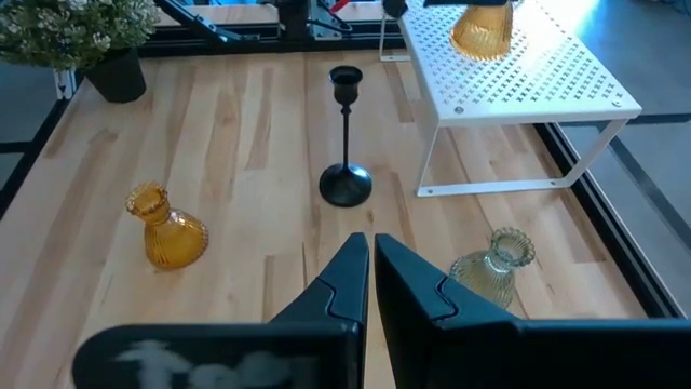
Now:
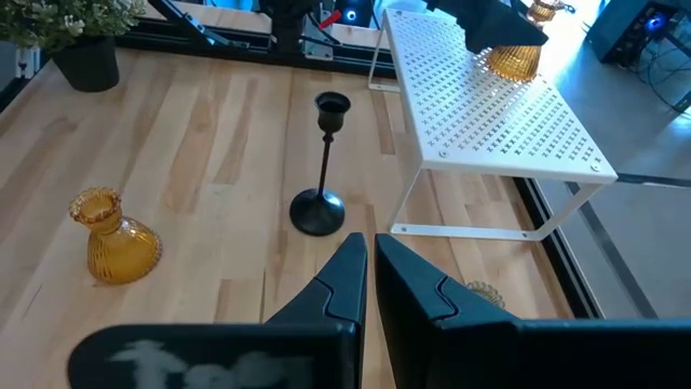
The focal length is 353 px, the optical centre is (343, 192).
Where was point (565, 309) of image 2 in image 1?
[601, 250]
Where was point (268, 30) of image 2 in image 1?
[275, 19]
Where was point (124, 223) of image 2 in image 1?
[172, 213]
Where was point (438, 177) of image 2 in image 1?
[459, 136]
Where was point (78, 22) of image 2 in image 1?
[104, 38]
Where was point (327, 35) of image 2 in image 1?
[333, 15]
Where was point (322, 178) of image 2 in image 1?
[345, 151]
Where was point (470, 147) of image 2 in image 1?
[485, 100]
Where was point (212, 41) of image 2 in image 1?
[225, 38]
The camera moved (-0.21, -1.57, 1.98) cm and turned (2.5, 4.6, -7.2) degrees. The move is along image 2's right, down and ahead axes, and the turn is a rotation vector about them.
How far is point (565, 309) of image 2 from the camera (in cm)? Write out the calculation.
In image 1: (601, 250)
Lens distortion: small
Corrected for the turn = (601, 250) rotated by (-2.5, -4.6, 7.2) degrees = (553, 291)
Shift in y = 291 - 309 = -18 px
Pixels from centre = 291 - 192 = 99 px
Depth = (focal length · move down - pixels from centre · move ahead) / shift = (353 · (-1.57) - 99 · 1.98) / (-18) = (-554.21 - 196.02) / (-18) = -750.23 / (-18) = 41.7 cm
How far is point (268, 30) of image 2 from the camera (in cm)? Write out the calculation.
In image 1: (275, 19)
Lens distortion: small
Corrected for the turn = (275, 19) rotated by (-2.5, -4.6, 7.2) degrees = (268, 26)
Shift in y = 26 - 30 = -4 px, too small to triangulate
Estimated depth ≈ 67.9 cm
